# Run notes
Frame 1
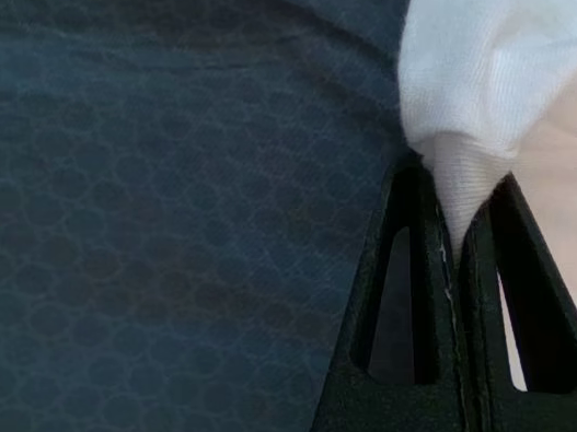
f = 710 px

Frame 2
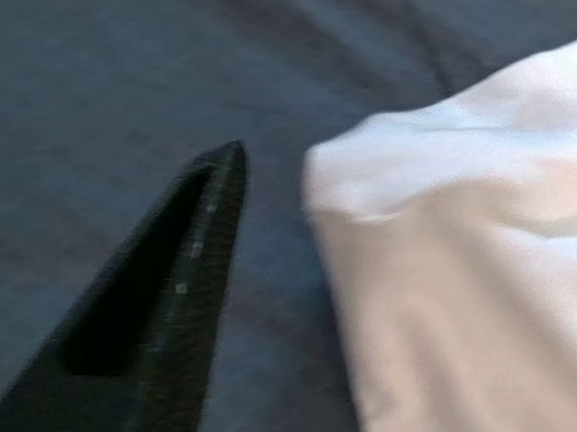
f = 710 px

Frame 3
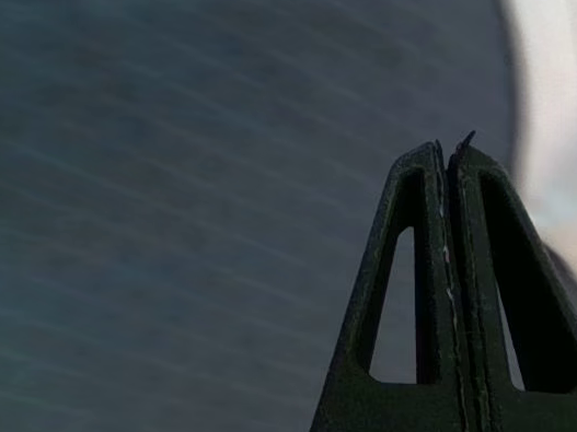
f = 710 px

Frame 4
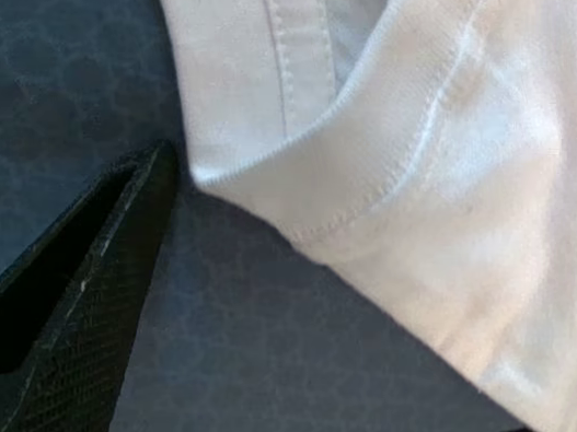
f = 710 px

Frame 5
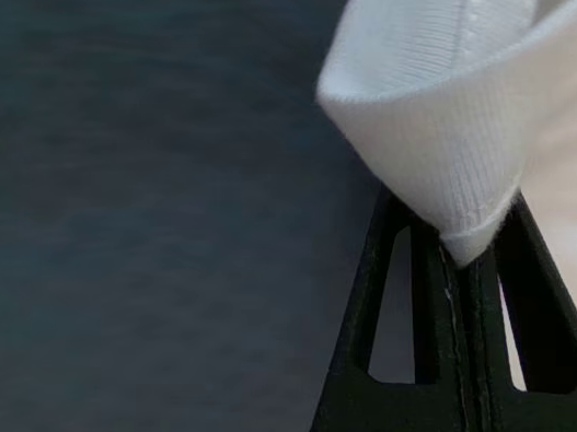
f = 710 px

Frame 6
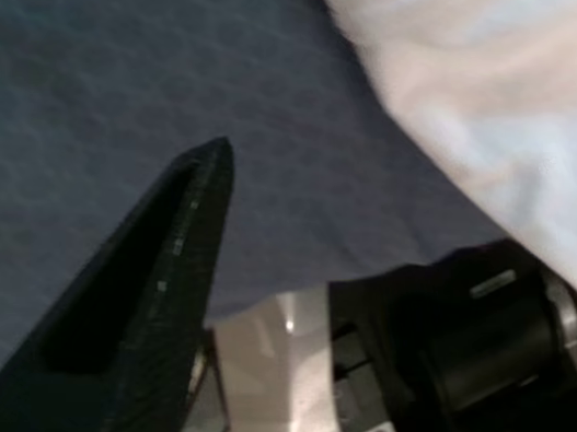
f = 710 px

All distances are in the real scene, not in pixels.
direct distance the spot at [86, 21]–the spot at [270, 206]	5.4 centimetres
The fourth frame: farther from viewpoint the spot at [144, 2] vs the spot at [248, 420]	The spot at [248, 420]
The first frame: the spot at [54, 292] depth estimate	15.3 centimetres
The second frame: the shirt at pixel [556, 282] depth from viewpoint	15.9 centimetres
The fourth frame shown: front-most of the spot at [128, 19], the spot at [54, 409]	The spot at [54, 409]
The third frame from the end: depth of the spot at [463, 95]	11.6 centimetres
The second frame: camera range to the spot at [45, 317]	17.8 centimetres
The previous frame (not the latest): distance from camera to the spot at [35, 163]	12.8 centimetres
